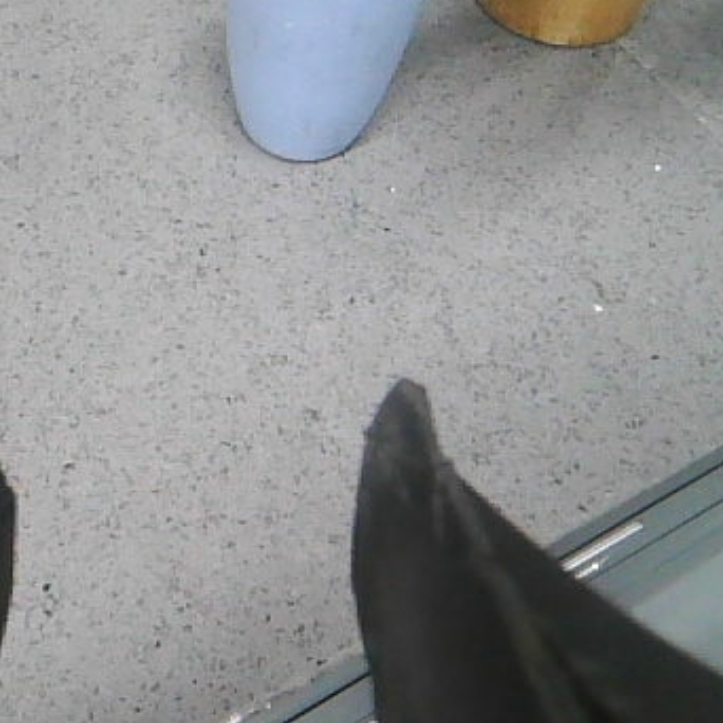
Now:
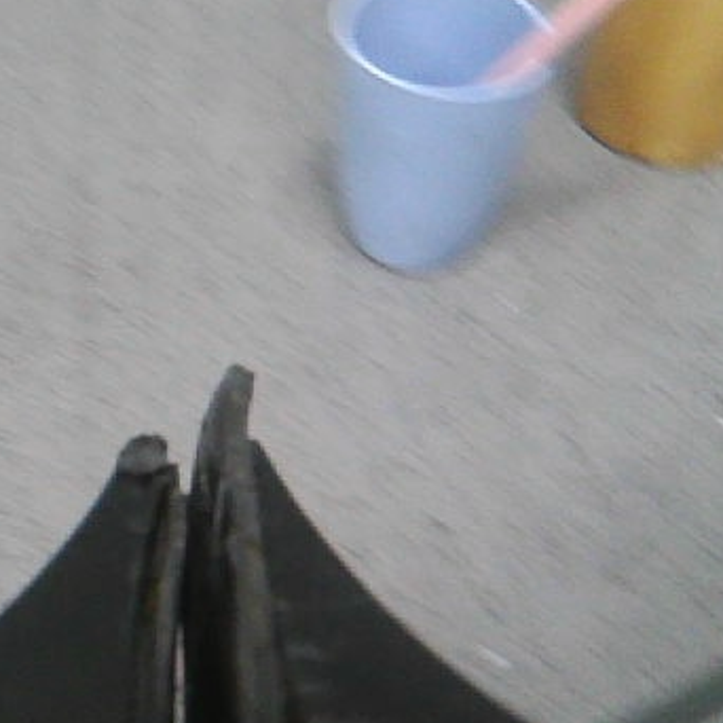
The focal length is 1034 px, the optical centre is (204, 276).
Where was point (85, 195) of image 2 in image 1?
out of view
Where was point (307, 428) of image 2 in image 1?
[189, 325]
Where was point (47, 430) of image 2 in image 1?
out of view
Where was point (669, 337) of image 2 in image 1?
[550, 222]
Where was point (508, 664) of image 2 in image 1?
hidden
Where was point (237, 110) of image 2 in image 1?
out of view
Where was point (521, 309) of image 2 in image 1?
[406, 197]
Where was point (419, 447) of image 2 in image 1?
[300, 340]
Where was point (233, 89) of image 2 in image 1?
out of view
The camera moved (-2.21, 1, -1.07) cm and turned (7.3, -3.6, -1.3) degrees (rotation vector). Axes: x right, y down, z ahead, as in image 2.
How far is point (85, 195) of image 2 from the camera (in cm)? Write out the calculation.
Match in image 1: out of view, so can't triangulate
Estimated depth ≈ 48.4 cm
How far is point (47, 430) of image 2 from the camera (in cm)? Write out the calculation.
Match in image 1: out of view, so can't triangulate
Estimated depth ≈ 39.6 cm
